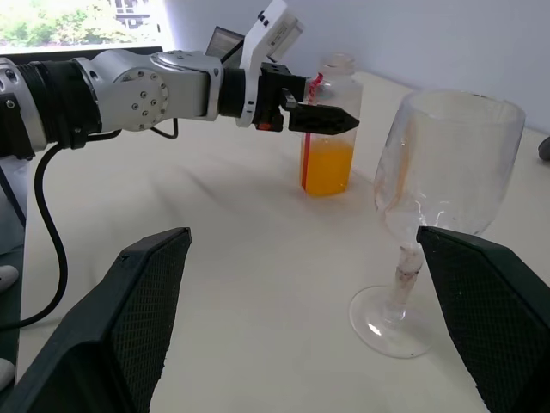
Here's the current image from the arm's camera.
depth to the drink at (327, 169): 0.38 m
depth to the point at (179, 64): 0.30 m
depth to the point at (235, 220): 0.35 m
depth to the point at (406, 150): 0.18 m
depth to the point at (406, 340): 0.24 m
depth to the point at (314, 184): 0.39 m
